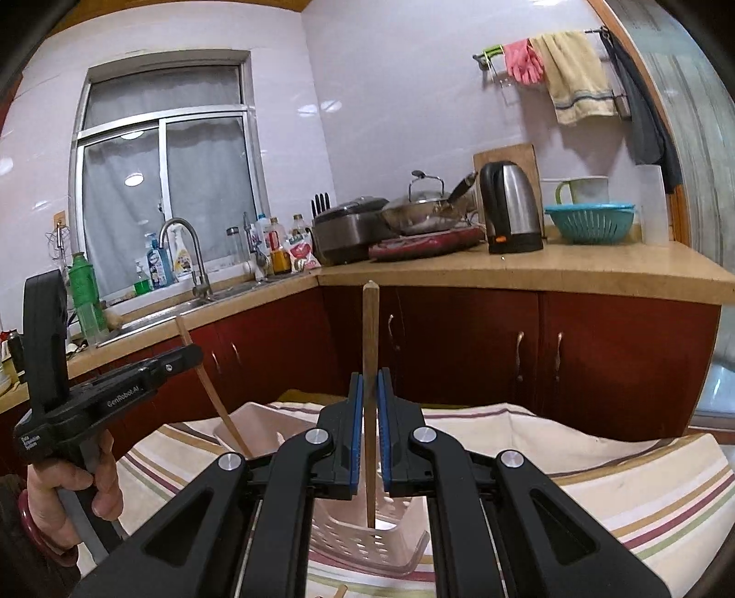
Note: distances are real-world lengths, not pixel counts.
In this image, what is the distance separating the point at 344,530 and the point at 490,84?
1.299m

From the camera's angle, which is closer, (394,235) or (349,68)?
(394,235)

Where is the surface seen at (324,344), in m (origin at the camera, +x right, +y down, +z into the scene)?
(-0.161, 0.122, 1.010)

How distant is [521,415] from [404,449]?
0.402m

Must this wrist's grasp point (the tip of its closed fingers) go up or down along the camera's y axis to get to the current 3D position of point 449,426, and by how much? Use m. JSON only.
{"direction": "down", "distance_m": 0.143}

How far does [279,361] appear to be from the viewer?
2.928 feet

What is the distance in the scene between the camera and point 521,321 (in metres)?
0.476

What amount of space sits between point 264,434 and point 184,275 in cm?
123.4

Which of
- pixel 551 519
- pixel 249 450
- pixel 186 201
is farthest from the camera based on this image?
pixel 186 201

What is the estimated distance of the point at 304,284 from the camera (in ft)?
3.073

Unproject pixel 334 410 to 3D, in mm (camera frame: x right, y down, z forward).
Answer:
(-12, 34, 91)

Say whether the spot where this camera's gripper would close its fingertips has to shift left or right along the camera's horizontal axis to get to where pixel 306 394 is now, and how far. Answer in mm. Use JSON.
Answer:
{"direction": "left", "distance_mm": 141}

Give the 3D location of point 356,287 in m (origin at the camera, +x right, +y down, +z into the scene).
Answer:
(-0.037, -0.069, 0.834)

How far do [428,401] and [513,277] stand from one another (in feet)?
1.398

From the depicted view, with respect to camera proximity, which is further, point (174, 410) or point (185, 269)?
point (185, 269)

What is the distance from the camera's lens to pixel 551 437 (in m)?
0.316

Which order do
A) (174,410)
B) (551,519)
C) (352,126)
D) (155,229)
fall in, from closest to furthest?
(551,519) < (174,410) < (155,229) < (352,126)

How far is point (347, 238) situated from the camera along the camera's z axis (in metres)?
1.019

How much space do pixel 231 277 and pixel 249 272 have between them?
0.106 metres

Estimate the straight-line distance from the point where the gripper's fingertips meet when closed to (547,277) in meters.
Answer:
0.421

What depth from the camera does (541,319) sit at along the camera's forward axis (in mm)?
446

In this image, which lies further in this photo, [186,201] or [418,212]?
[186,201]

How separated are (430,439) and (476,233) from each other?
0.904 metres

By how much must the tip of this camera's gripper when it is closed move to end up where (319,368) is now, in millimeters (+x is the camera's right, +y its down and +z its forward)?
(-180, 172, 869)

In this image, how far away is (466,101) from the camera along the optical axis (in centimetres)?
86.9

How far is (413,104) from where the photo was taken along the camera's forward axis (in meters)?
1.043

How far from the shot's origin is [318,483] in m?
0.062
